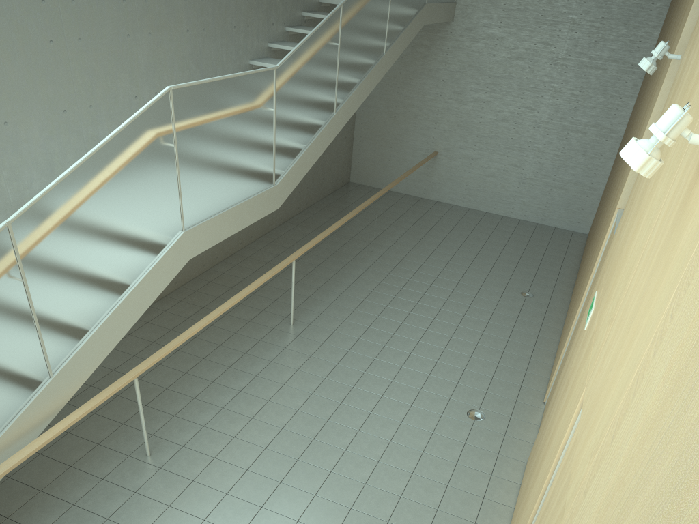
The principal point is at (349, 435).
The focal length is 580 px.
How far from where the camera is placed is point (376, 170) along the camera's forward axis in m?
11.3

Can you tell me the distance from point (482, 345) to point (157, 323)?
12.6 ft

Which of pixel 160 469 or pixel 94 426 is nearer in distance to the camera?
pixel 160 469

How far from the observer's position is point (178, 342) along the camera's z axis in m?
4.84

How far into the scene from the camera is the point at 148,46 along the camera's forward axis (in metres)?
5.74

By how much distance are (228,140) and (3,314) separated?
251cm

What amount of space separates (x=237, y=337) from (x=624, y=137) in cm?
677

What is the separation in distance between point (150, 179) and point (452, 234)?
265 inches

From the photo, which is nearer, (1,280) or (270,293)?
(1,280)

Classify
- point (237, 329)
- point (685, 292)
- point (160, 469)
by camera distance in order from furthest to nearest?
1. point (237, 329)
2. point (160, 469)
3. point (685, 292)

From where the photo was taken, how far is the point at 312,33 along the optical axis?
219 inches

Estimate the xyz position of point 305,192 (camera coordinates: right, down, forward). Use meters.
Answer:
(-0.76, -4.17, 9.96)

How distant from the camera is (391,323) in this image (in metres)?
7.24

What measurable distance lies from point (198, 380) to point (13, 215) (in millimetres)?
2796

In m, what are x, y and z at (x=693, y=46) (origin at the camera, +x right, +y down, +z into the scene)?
(1.76, -1.98, 2.96)

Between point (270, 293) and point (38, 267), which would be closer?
point (38, 267)

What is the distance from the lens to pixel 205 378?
5.96 m

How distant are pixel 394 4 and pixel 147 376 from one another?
5.51 m

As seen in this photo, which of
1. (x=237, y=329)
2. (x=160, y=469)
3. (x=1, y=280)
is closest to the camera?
(x=1, y=280)

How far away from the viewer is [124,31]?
5.42 meters

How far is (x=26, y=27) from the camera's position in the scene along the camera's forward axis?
14.9 feet

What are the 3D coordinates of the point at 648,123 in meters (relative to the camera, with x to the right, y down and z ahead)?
(2.31, -2.41, 4.48)

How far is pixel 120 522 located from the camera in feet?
14.4
